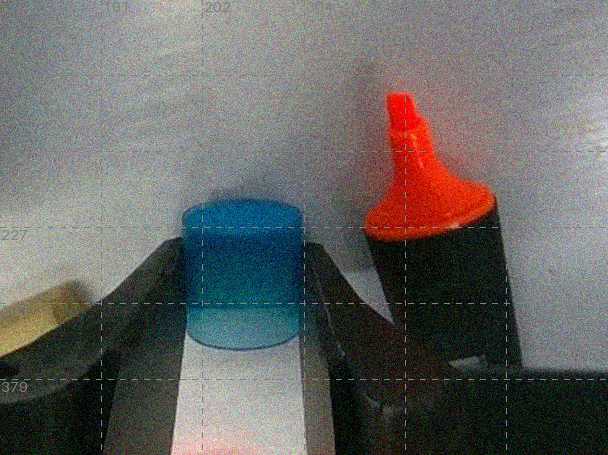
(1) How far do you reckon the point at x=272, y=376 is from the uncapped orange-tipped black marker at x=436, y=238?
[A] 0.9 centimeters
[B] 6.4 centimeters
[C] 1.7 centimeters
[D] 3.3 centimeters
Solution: B
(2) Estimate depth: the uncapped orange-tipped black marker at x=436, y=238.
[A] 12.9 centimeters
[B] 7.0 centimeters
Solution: A
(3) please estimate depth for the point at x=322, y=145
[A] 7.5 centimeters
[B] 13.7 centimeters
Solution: B
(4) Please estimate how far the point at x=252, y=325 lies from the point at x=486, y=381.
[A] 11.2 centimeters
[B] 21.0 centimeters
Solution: A
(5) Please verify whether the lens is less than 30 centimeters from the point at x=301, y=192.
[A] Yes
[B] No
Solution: A
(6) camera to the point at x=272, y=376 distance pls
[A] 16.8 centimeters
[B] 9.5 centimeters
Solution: A
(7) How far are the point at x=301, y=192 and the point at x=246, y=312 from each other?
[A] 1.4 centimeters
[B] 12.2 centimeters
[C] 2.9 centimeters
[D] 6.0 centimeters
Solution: C
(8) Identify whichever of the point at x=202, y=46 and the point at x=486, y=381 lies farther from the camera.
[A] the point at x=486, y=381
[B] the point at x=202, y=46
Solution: B
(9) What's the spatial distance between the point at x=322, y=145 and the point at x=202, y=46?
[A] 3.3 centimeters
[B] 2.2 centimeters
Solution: A
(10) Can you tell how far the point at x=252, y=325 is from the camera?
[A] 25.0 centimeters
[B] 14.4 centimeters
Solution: B
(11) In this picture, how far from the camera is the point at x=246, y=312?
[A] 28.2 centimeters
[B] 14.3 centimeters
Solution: B
